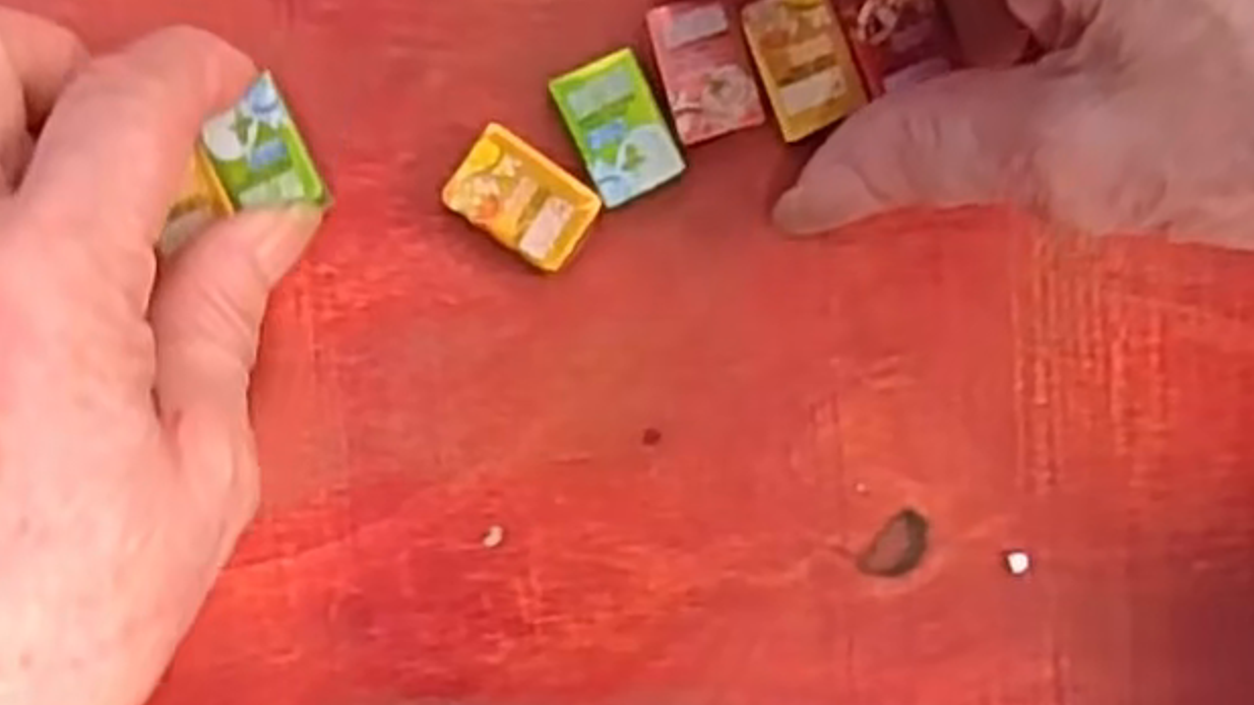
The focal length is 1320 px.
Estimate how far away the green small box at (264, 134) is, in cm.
24.4
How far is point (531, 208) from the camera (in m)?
0.242
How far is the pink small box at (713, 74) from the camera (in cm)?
23.9
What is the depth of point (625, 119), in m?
0.240
